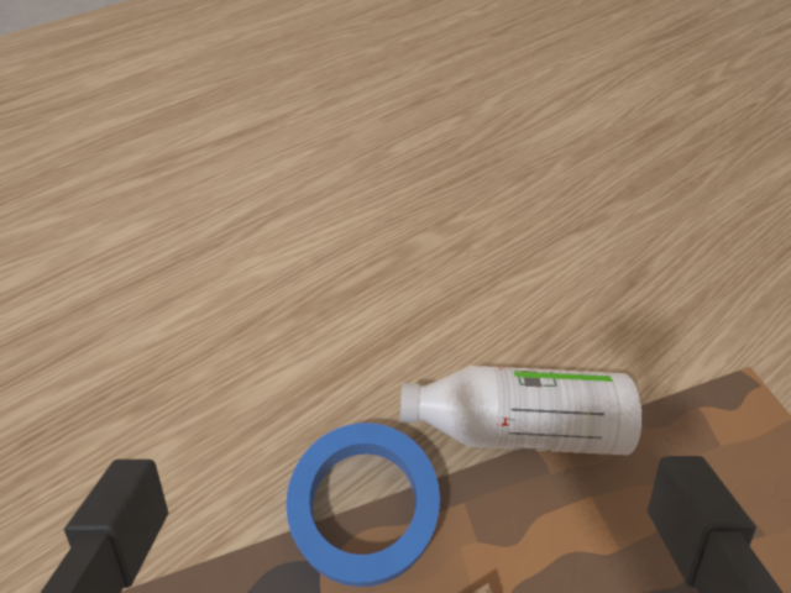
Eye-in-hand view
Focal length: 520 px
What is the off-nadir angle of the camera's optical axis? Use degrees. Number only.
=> 36
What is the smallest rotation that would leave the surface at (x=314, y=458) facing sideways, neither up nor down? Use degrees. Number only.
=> 89
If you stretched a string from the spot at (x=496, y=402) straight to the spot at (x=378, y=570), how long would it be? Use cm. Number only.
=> 14
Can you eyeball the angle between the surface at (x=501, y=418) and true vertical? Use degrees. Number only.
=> 51
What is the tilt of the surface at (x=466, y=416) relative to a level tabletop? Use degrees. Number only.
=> 48
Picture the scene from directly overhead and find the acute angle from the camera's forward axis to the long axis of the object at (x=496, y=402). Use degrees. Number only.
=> 89
